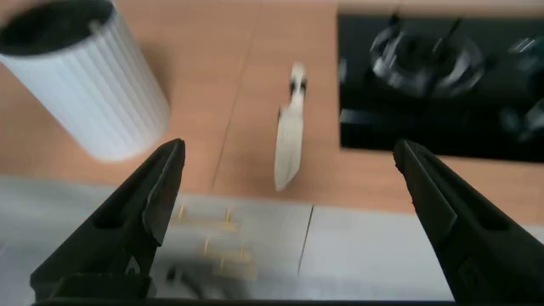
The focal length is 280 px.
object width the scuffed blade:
4 centimetres
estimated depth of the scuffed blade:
44 centimetres
